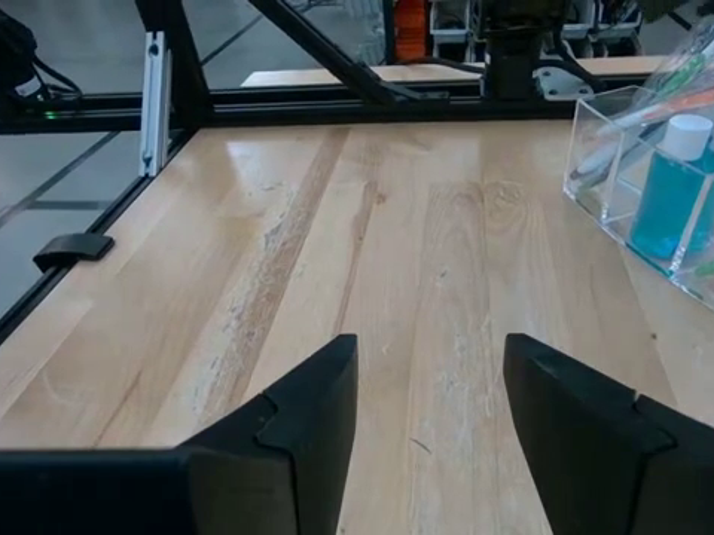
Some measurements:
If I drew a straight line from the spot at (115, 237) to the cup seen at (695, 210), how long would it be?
They're about 43.3cm apart.
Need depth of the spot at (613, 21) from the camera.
It's roughly 183.6cm from the lens.
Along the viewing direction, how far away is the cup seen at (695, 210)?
About 27.0cm from the camera.
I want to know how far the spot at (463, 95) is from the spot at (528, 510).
The distance is about 45.2cm.
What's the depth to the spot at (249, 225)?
Its depth is about 41.1cm.
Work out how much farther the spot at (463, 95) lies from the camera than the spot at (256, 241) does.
By about 14.9cm.
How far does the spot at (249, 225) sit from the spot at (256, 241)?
Best guess: 2.7cm.
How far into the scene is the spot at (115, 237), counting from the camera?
Depth: 42.1cm.
